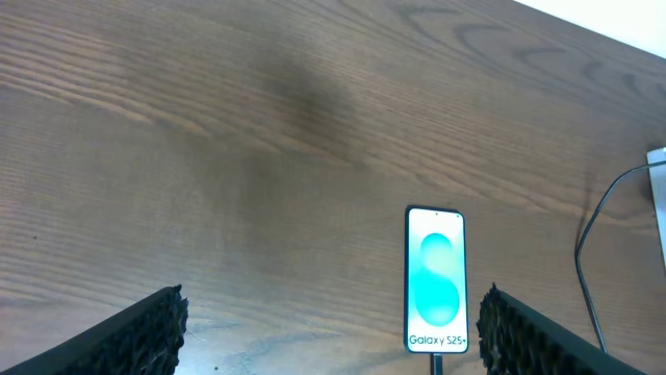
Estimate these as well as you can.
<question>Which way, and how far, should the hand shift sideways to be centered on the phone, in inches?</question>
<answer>4.5 inches to the right.</answer>
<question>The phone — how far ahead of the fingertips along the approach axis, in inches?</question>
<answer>9.1 inches.</answer>
